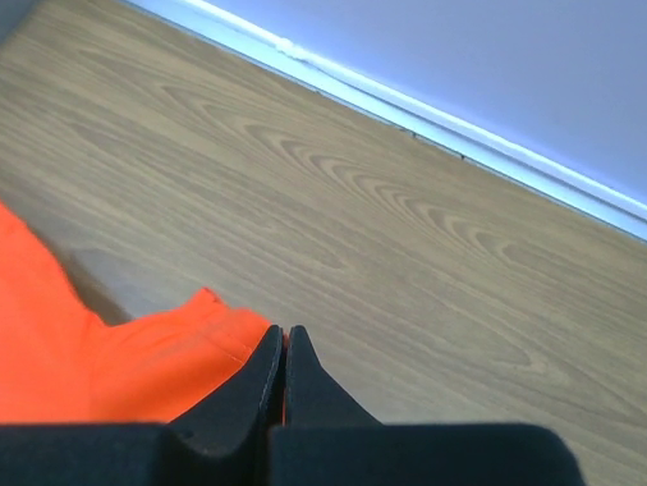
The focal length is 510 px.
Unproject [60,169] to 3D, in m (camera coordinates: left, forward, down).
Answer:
(0.223, 0.424, -0.062)

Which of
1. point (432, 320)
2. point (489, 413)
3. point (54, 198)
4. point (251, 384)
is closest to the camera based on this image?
point (251, 384)

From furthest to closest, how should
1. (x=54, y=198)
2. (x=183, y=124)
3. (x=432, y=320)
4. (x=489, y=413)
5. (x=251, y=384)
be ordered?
(x=183, y=124)
(x=54, y=198)
(x=432, y=320)
(x=489, y=413)
(x=251, y=384)

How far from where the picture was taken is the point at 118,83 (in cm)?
46.7

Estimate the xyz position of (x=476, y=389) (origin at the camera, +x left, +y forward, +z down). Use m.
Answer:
(-0.108, 0.354, 0.103)

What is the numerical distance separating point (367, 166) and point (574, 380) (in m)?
0.229

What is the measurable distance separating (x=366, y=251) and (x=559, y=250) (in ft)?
0.504

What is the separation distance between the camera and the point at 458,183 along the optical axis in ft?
1.413

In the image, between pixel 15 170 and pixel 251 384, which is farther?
pixel 15 170

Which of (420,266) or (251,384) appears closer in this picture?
(251,384)

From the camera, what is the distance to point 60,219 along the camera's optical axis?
403 mm

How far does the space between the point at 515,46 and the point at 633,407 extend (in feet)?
0.894

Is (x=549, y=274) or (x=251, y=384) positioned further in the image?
(x=549, y=274)

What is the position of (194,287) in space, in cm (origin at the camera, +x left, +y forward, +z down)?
(9.8, 38.1, 3.4)

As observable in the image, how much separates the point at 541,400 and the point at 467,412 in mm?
54

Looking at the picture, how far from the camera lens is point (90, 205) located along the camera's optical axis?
410 millimetres

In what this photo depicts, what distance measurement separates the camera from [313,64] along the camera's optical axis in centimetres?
49.0

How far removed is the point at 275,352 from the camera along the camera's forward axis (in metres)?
0.120

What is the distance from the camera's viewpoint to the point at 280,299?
379 mm

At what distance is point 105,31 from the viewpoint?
496 mm

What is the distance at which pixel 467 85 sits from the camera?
1.424 feet

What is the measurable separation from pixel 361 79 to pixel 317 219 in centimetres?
15.4

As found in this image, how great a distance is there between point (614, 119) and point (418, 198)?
0.154 meters
